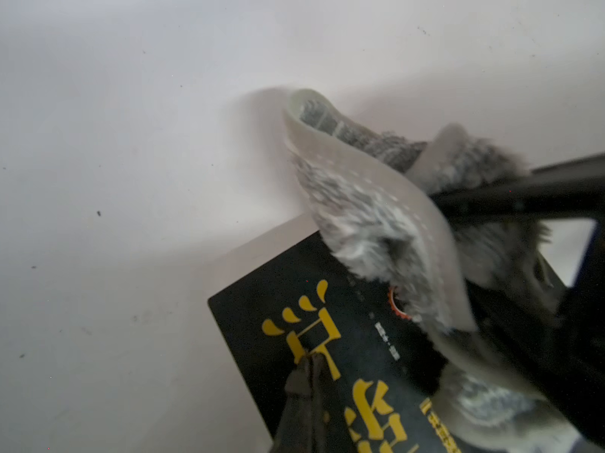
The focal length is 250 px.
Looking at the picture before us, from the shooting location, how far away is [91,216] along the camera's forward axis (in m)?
0.107

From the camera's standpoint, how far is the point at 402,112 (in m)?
0.139

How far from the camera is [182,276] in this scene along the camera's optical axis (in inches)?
4.16

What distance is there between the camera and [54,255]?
10.2 centimetres

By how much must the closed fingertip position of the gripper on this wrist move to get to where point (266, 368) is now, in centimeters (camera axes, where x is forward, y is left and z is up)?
(0.0, 1.6, -0.1)

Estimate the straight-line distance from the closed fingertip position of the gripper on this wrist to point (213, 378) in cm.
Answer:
3.8

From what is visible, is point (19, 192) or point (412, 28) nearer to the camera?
point (19, 192)

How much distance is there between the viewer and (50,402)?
9.1 cm

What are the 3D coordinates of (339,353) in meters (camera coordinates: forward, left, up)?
(0.098, -0.014, -0.046)

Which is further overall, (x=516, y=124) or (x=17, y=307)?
(x=516, y=124)

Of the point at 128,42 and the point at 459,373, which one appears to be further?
the point at 128,42

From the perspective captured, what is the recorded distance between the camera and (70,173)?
11.0 centimetres

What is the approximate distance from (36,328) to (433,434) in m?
0.153

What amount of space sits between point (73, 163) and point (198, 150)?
5.1 centimetres

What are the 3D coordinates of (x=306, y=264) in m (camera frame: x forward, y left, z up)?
(0.104, -0.002, -0.014)

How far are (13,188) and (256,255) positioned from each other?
10.0 centimetres

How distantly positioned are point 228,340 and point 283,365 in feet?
0.075

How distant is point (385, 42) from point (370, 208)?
121 millimetres

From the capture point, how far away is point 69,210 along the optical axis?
0.348ft

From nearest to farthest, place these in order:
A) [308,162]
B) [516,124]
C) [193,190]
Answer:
[308,162] < [193,190] < [516,124]

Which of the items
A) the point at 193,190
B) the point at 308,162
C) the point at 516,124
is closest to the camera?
the point at 308,162

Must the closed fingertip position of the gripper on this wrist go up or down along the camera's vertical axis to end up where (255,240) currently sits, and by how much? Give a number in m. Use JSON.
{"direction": "up", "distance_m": 0.043}

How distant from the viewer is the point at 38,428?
0.089 meters

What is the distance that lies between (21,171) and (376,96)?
16.7 cm

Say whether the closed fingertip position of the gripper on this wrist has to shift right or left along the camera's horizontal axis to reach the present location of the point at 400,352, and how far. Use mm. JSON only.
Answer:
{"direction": "right", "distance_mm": 36}

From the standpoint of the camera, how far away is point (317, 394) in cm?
7.6

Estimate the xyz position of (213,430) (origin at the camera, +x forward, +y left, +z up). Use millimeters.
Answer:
(95, 32, -70)
